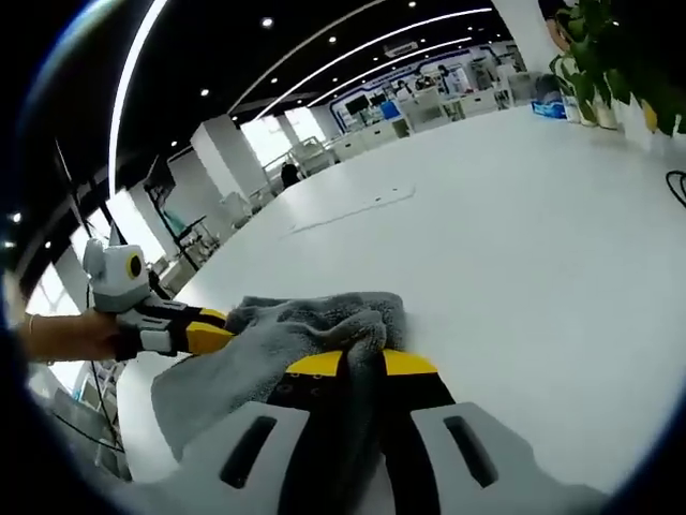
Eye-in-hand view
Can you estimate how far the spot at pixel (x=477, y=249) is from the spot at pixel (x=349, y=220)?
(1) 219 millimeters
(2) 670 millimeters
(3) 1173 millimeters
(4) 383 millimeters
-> (1) 219 millimeters
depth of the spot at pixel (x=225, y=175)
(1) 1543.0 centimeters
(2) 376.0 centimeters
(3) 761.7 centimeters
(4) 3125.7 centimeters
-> (2) 376.0 centimeters
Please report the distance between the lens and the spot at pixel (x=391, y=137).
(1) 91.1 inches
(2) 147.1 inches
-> (1) 91.1 inches
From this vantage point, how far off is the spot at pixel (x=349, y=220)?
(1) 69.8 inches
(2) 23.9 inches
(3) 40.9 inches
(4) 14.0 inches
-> (4) 14.0 inches
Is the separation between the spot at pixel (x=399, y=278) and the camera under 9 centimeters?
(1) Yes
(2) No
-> (2) No
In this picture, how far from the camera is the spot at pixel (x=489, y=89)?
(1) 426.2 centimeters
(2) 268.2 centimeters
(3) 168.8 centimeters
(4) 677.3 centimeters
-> (3) 168.8 centimeters
